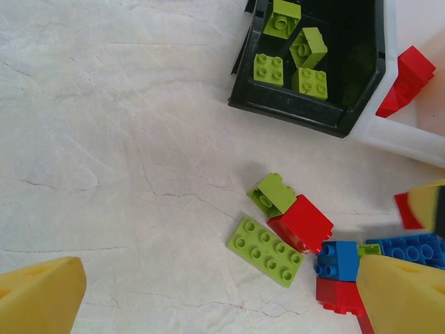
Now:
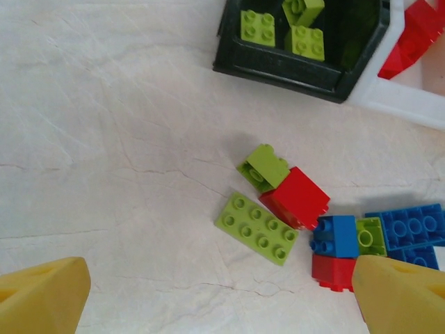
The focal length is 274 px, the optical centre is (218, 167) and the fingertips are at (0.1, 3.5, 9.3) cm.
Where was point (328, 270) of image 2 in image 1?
[332, 293]
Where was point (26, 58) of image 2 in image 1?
[63, 90]
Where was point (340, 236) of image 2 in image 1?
[343, 261]
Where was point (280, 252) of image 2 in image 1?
[287, 274]
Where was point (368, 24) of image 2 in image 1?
[367, 70]
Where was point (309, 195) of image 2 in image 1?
[314, 221]
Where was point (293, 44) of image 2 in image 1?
[300, 84]
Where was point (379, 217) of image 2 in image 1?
[379, 244]
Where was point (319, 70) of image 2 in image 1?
[323, 108]
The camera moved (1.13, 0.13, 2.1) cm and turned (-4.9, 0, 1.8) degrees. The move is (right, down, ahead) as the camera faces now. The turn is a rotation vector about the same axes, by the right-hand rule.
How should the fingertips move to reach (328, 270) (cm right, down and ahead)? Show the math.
In image 1: (332, 293)
Lens distortion: small
With the camera's turn undone = (332, 293) rotated by (4.9, 0, -1.8) degrees = (332, 262)
Shift in y = 262 - 270 = -8 px, too small to triangulate
Estimated depth ≈ 21.1 cm
Right of the camera = (x - centre x) * depth / focal length = (328 - 218) * 21.1 / 274 = 8.5 cm
Down from the camera = (y - centre y) * depth / focal length = (270 - 167) * 21.1 / 274 = 7.9 cm
From the fingertips = (right, down, depth) - fingertips = (8.5, 7.9, 21.1) - (0.1, 3.5, 9.3) = (8.4, 4.4, 11.8) cm
Is that point where the fingertips would close? no
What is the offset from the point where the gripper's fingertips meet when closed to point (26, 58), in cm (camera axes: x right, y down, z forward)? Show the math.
In image 1: (63, 90)
Lens distortion: small
With the camera's turn undone = (63, 90) rotated by (4.9, 0, -1.8) degrees = (56, 69)
Shift in x = 56 - 26 = 30 px
Pixels from centre = 56 - 218 = -162 px
Depth = (focal length * move right - pixels from centre * move ahead) / shift = (274 * 1.13 - (-162) * 2.1) / 30 = (309.62 - (-340.2)) / 30 = 649.82 / 30 = 21.7 cm
Right of the camera ≈ -15.4 cm
Down from the camera ≈ -8.8 cm
From the fingertips = (right, down, depth) - fingertips = (-15.4, -8.8, 21.7) - (0.1, 3.5, 9.3) = (-15.5, -12.3, 12.4) cm
Is that point where the fingertips would close? no
